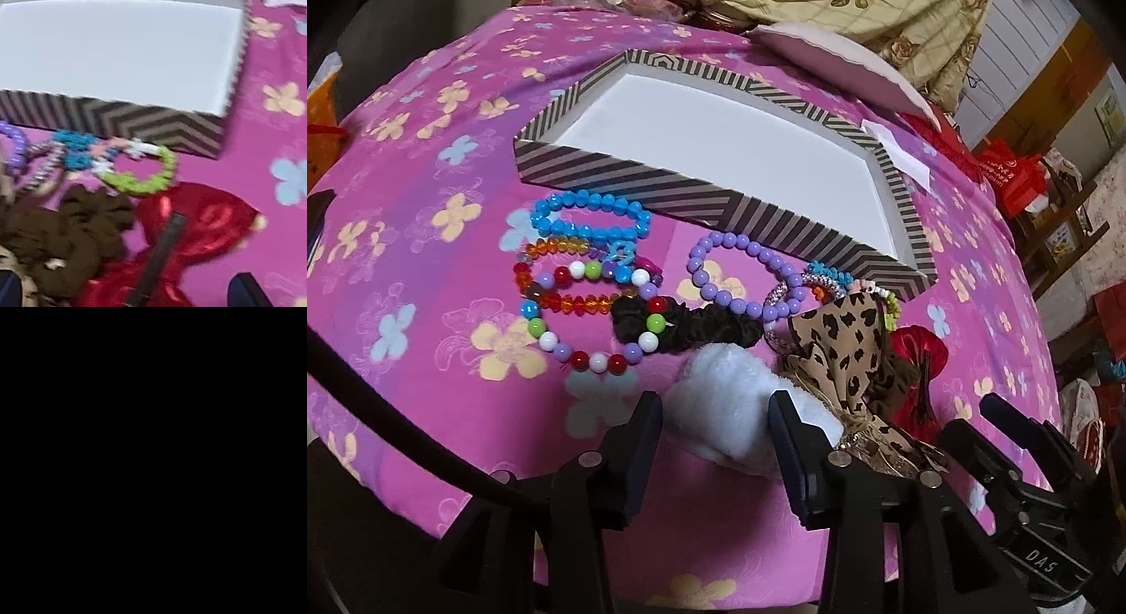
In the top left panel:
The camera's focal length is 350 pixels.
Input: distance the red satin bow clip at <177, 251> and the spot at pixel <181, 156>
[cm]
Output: 7.5
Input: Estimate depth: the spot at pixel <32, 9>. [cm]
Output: 40.0
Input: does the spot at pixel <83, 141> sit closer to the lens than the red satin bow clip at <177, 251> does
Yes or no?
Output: no
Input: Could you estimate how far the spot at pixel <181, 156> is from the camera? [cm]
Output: 22.5
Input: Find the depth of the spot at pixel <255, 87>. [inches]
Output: 10.5
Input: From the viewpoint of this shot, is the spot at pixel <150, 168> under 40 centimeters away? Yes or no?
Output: yes
